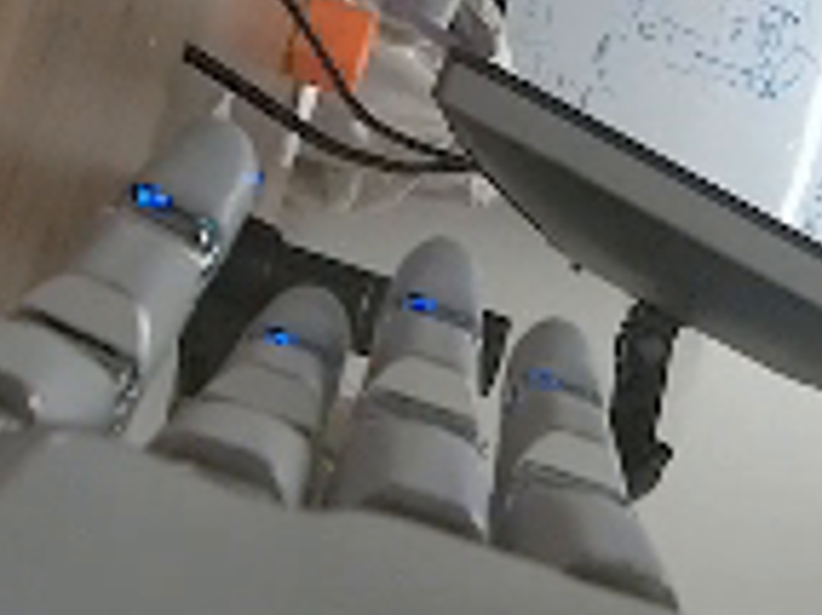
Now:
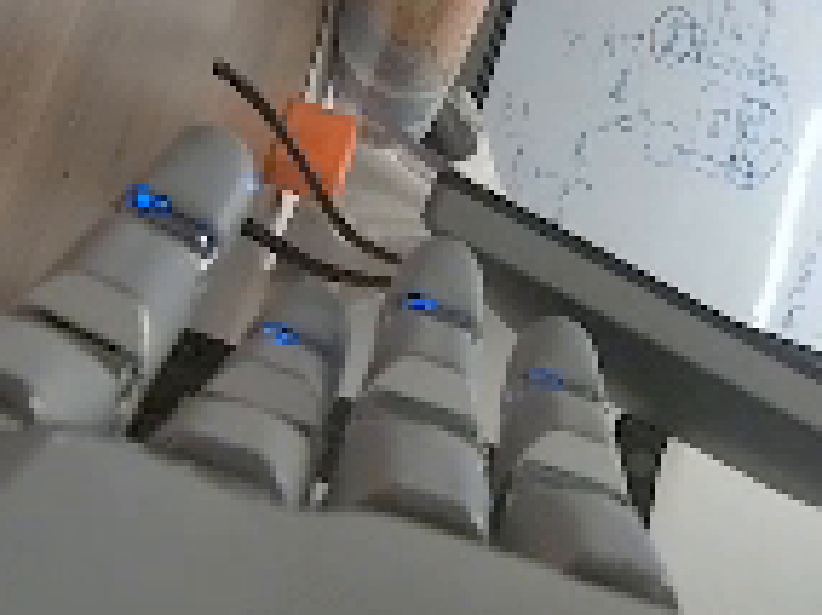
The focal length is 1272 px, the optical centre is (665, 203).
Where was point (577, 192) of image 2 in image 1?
[599, 96]
